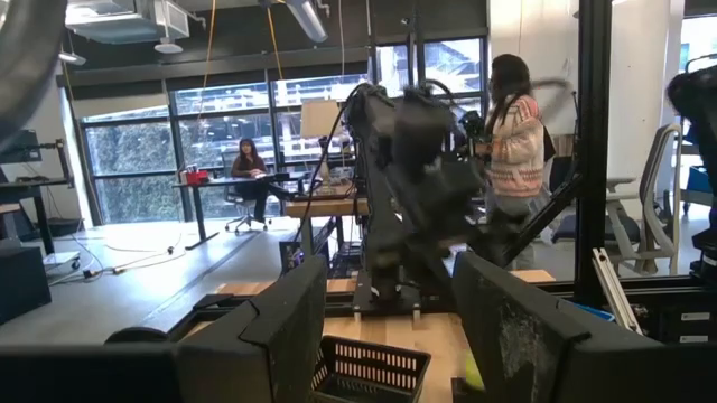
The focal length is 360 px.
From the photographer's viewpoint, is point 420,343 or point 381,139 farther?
point 420,343

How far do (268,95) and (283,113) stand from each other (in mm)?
283

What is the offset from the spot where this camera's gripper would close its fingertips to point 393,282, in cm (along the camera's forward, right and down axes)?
(55.5, 5.0, 12.3)

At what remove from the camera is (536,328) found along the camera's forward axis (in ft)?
0.215

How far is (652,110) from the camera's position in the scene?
3060 mm

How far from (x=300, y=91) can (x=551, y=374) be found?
446.0cm

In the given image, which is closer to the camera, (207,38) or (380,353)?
(380,353)

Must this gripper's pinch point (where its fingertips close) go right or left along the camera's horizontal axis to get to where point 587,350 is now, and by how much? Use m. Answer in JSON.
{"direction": "right", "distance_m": 0.024}

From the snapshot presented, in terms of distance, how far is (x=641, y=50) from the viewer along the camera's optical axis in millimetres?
3025

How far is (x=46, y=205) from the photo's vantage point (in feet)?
13.326

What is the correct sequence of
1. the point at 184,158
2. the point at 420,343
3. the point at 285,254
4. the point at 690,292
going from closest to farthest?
the point at 420,343
the point at 690,292
the point at 285,254
the point at 184,158

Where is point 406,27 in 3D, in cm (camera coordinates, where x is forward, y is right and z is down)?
(392.7, 49.1, -193.1)

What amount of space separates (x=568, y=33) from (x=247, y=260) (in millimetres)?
3855

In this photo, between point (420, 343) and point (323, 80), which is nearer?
point (420, 343)

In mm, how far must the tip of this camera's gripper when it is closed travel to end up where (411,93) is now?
333

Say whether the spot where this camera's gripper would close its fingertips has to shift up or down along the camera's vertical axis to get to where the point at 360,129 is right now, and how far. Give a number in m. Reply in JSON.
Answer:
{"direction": "up", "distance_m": 0.154}

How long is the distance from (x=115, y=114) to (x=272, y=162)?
6.953ft

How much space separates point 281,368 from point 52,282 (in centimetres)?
468.4

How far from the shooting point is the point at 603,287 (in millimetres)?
602

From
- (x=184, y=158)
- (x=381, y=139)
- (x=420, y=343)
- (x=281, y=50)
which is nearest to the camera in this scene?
(x=381, y=139)

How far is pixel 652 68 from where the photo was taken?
3.023 metres

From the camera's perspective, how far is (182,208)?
185.11 inches

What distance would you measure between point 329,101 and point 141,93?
3.485 metres

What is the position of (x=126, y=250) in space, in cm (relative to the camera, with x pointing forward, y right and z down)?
(427.6, -279.0, 53.7)

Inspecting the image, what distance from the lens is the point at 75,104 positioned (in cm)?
457.5

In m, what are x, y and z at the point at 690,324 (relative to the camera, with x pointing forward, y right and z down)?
(0.628, 0.576, 0.208)

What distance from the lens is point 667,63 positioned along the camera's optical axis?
3.001m
